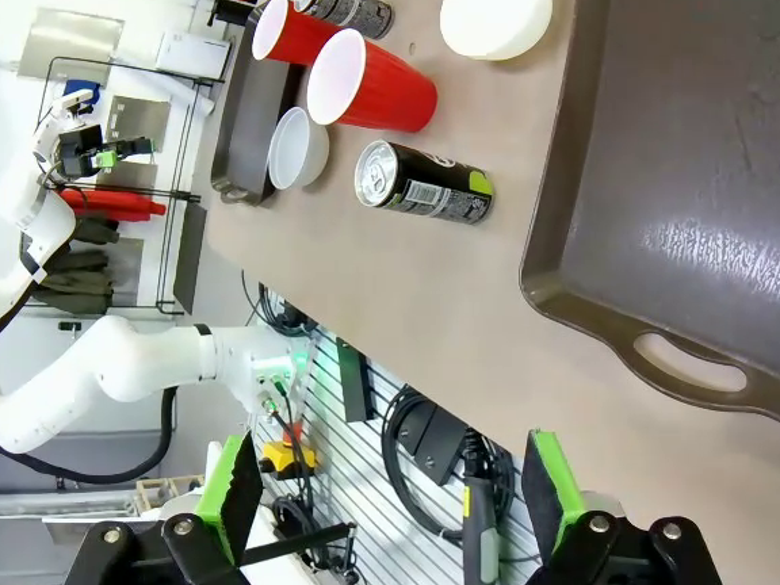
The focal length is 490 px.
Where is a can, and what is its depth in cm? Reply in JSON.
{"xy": [402, 179], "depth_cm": 35.4}
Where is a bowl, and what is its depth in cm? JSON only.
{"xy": [301, 141], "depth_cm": 63.4}
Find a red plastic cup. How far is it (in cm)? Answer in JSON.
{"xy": [360, 84], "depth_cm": 40.4}
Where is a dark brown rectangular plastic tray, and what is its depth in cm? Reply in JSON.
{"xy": [670, 229], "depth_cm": 29.2}
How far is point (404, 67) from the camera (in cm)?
44.5
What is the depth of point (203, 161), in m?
3.84
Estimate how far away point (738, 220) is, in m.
0.25
